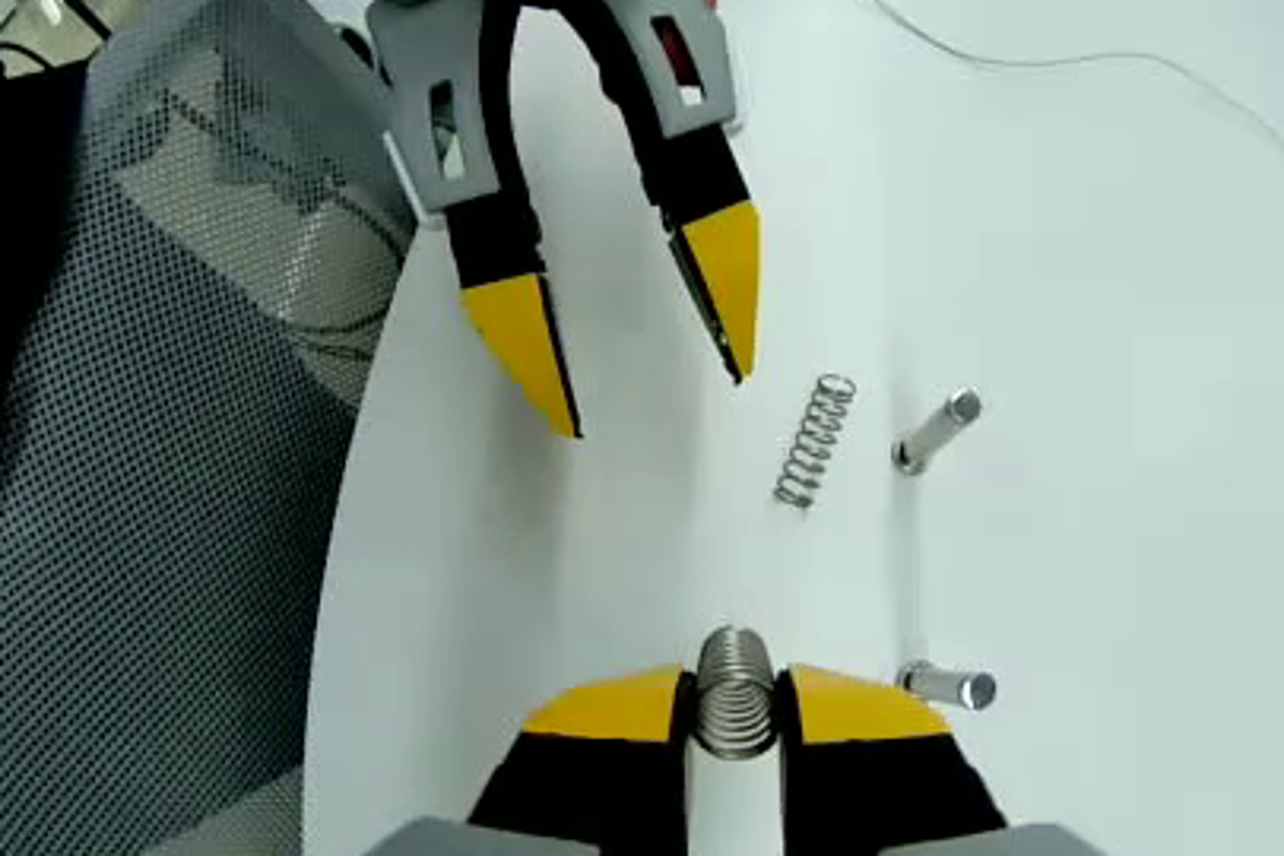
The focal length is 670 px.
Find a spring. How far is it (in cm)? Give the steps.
Location: (813, 442)
Opposite edges: (789, 505), (841, 375)
Apparent size = sqrt((841 - 789)**2 + (505 - 375)**2) = 140 px
Physical size ~ 5.6 cm
Distance = focal length * physical size / apparent size = 670 * 5.6 / 140 = 26.8 cm
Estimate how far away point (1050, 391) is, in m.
0.273
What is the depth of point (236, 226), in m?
0.230
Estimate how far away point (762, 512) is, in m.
0.245
